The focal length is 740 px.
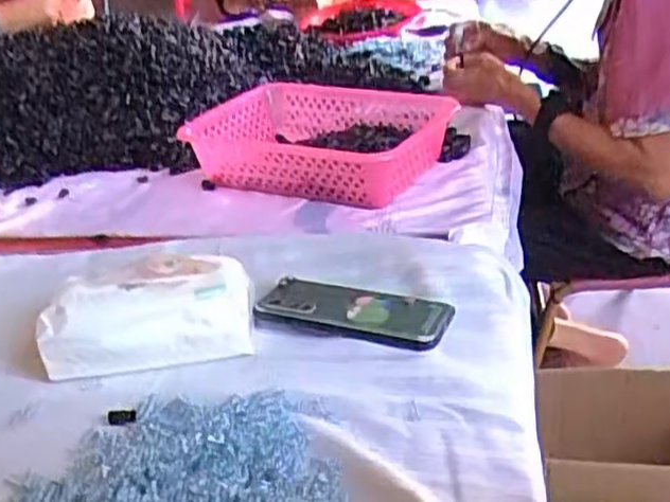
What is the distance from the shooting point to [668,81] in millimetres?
947

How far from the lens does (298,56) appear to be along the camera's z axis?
1286mm

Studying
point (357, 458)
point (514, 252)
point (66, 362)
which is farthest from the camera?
point (514, 252)

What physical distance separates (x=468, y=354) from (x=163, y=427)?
0.237 meters

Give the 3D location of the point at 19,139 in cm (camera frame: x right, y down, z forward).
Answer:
(-43.0, -15.2, 101.3)

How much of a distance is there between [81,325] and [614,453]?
777 millimetres

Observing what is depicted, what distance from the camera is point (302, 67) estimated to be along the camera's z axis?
1.293 meters

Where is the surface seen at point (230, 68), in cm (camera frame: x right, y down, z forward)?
(-16.5, -29.0, 117.7)

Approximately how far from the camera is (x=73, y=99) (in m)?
1.043

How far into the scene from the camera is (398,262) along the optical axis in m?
0.682

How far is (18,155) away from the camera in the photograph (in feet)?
3.268

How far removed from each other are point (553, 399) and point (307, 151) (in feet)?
1.674

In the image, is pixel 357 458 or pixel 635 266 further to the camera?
pixel 635 266

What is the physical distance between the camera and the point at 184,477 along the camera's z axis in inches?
17.76

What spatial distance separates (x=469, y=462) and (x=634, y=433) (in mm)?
646

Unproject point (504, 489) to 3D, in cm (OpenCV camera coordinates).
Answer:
(10.4, 14.7, 45.9)

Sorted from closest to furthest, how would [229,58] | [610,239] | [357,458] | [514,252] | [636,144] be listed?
[357,458]
[514,252]
[636,144]
[610,239]
[229,58]

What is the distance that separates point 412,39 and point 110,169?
28.01 inches

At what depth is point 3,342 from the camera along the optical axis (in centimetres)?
63.6

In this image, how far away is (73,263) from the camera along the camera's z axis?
2.500ft

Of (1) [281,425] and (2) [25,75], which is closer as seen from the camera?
(1) [281,425]

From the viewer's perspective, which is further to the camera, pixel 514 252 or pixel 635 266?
pixel 635 266

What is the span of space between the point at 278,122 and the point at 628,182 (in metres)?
0.473
